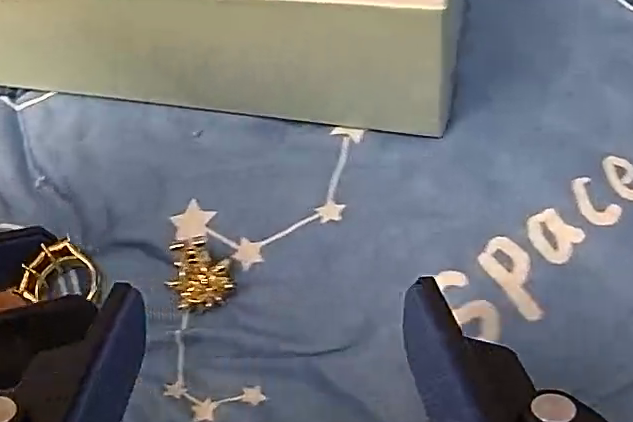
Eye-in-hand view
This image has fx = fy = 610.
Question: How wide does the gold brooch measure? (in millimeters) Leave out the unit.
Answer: 18

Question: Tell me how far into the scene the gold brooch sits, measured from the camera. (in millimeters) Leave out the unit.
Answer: 157

